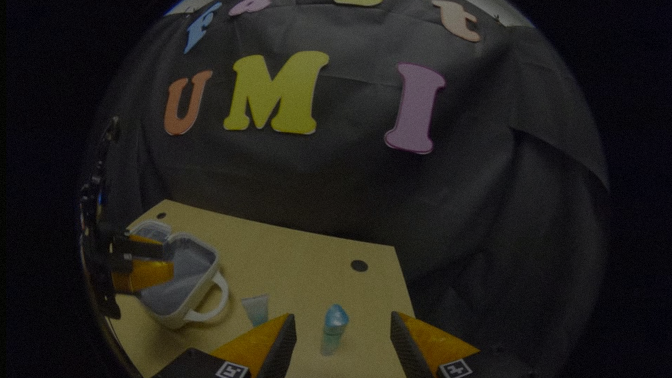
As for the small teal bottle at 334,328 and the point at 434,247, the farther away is the point at 434,247.
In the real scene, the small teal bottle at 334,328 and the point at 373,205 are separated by 50.1 cm, point to point.
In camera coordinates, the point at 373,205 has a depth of 71.7 cm.
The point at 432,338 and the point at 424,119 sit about 64.7 cm from each other.
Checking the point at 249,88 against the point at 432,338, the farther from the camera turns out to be the point at 249,88.
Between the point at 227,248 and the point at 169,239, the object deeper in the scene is the point at 227,248.
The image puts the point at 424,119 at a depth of 59.8 cm.
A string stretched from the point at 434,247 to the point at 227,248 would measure 74.5 cm.
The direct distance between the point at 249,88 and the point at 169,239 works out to 60.0 cm.
